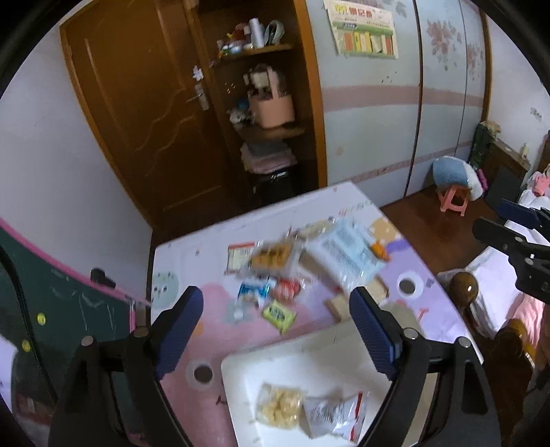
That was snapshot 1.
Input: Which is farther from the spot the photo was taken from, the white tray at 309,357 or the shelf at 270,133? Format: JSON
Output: {"value": "shelf"}
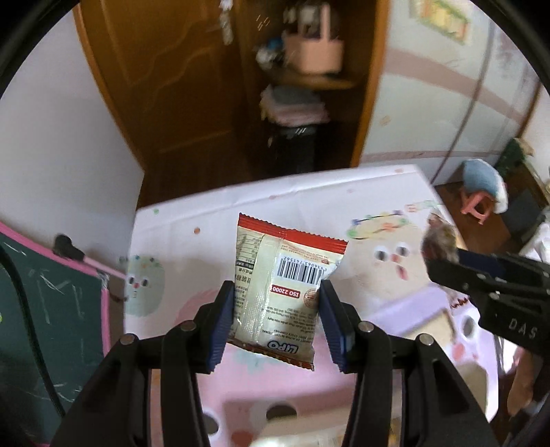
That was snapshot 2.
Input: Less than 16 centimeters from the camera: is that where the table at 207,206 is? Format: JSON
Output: {"value": false}
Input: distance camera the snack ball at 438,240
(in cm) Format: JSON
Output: {"value_cm": 13.0}
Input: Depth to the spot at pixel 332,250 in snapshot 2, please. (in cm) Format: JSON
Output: {"value_cm": 11.8}
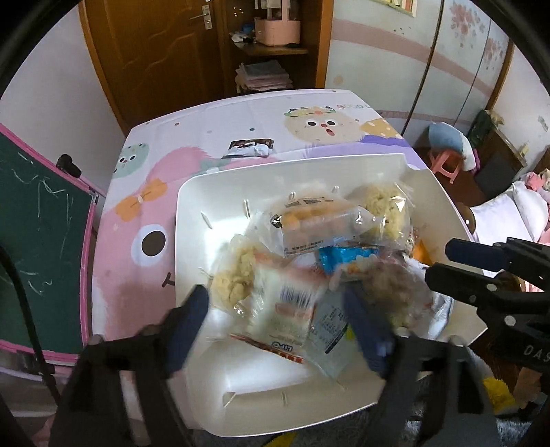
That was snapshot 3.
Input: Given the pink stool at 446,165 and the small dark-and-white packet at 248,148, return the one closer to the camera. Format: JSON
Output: {"value": "small dark-and-white packet"}
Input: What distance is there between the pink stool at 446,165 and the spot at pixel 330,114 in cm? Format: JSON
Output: {"value_cm": 153.1}
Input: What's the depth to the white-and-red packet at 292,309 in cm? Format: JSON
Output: {"value_cm": 19.1}
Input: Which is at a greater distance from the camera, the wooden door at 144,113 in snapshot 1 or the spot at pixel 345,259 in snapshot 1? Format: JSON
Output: {"value": "wooden door at 144,113 in snapshot 1"}
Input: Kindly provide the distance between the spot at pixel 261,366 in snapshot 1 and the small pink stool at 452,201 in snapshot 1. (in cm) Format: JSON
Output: {"value_cm": 181.0}
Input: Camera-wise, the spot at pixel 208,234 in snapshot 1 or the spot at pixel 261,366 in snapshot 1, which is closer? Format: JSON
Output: {"value": "spot at pixel 261,366 in snapshot 1"}
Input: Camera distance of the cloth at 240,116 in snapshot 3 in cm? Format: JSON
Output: {"value_cm": 41.9}
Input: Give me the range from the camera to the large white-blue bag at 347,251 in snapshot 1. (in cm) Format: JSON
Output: {"value_cm": 41.4}
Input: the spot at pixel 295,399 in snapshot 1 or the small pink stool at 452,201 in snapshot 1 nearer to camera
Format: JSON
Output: {"value": "spot at pixel 295,399 in snapshot 1"}
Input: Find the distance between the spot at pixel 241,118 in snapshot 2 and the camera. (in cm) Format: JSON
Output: {"value_cm": 121.9}
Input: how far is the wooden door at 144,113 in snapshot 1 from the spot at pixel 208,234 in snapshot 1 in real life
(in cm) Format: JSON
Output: {"value_cm": 110.7}
